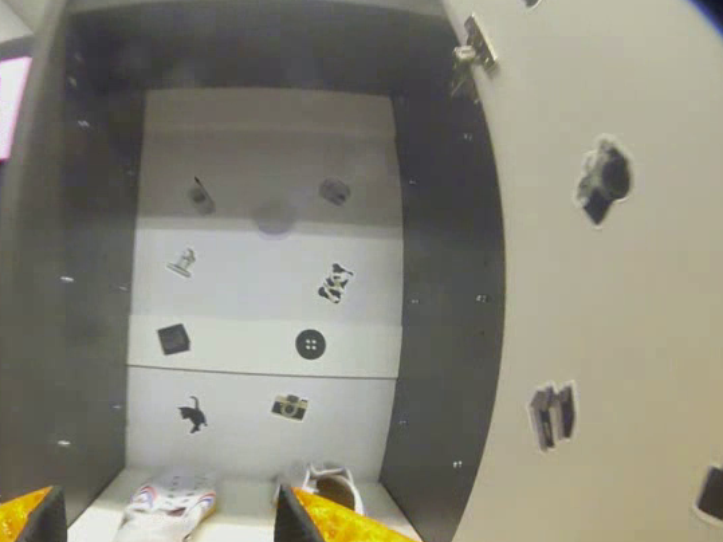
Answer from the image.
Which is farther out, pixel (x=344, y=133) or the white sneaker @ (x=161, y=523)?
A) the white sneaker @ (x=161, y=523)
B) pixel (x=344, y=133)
B
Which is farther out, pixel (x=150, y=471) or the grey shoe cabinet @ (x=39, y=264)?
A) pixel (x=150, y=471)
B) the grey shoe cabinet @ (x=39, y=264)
A
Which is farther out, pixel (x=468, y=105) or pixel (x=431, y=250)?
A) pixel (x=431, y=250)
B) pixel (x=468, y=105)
A
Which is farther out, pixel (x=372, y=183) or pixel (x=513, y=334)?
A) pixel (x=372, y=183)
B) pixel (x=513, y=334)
A
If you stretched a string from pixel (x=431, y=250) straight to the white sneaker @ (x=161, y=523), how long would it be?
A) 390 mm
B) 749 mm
A
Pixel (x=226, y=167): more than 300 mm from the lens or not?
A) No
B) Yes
B
